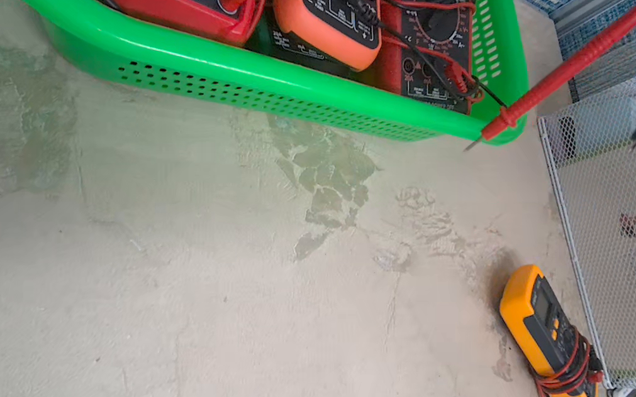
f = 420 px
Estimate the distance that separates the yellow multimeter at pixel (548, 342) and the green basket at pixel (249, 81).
approx. 0.350 m
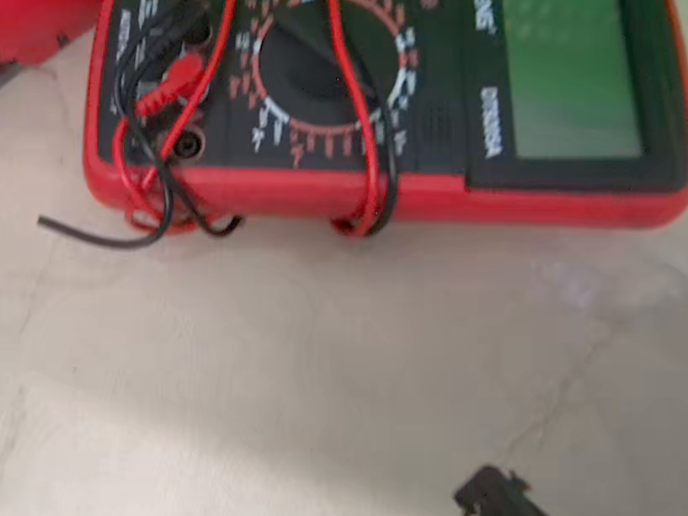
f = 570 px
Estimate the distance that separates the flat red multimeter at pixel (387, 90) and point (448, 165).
approx. 0.029 m
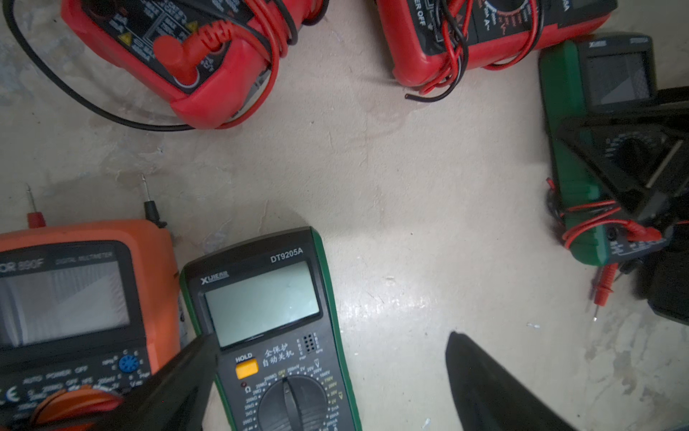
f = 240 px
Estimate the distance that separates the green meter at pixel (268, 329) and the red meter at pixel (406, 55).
approx. 0.176 m
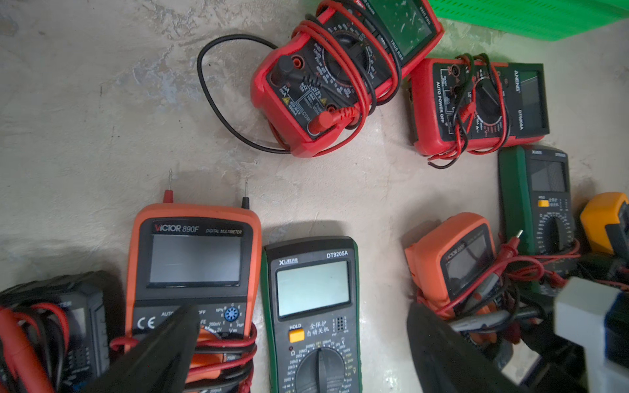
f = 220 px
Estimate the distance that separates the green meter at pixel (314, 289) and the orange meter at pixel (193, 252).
approx. 0.096 m
